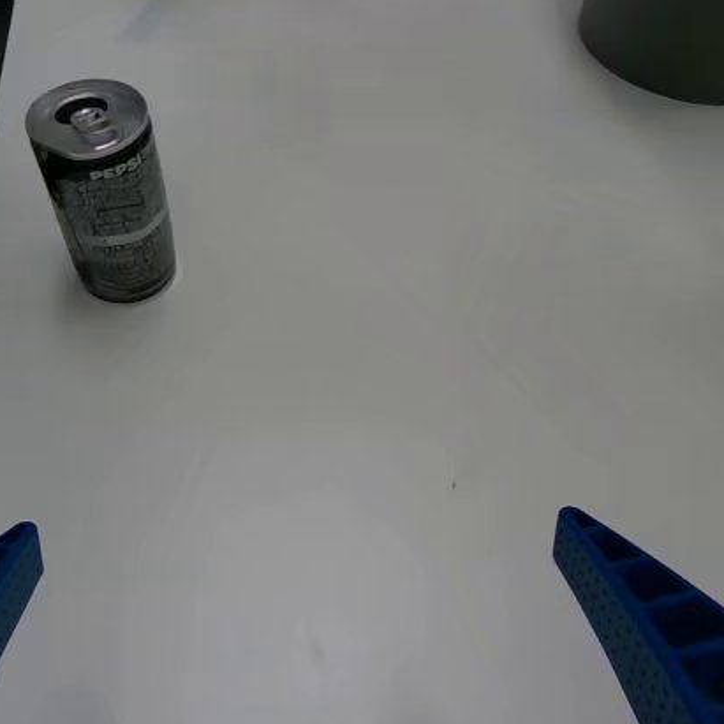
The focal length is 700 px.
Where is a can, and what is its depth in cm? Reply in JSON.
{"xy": [99, 164], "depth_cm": 28.2}
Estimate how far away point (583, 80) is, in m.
0.49
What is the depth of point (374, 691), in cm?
25.6
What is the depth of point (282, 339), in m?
0.35
